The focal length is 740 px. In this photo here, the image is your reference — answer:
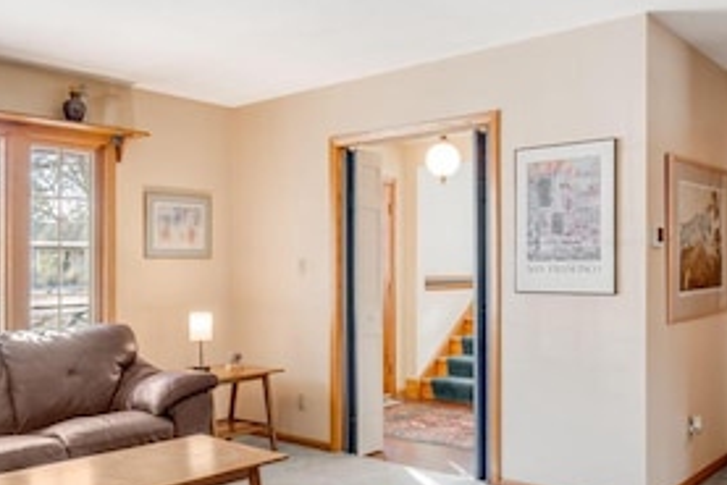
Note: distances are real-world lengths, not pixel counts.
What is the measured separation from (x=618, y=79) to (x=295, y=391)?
10.0 feet

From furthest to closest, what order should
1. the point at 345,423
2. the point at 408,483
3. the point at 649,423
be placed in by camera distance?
1. the point at 345,423
2. the point at 408,483
3. the point at 649,423

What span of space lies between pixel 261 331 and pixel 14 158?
2.02 meters

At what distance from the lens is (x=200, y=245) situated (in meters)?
5.65

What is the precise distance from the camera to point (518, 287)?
410 centimetres

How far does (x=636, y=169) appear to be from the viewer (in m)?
3.65

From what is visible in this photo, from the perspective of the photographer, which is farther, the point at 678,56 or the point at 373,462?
the point at 373,462

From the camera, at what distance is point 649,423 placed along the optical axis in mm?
3575

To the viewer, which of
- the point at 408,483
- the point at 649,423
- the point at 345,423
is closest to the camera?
the point at 649,423

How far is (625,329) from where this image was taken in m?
3.65

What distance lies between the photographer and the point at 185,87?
17.4 ft

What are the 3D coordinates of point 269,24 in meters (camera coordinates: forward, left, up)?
(3.88, 0.48, 1.12)

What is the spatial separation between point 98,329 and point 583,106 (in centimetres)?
312

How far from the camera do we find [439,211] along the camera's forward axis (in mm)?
7536

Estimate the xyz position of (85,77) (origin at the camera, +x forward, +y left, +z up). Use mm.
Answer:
(5052, 1828, 1087)

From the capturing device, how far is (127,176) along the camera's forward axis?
17.2ft

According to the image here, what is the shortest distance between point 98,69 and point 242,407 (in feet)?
8.48

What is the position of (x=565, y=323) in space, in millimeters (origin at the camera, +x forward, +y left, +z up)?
(3893, -1085, -438)

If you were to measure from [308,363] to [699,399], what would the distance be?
2556mm

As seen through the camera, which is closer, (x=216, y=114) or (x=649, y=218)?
(x=649, y=218)

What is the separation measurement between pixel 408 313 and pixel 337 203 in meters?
2.28

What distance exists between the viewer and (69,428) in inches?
153

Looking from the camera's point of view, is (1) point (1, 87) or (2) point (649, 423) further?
(1) point (1, 87)
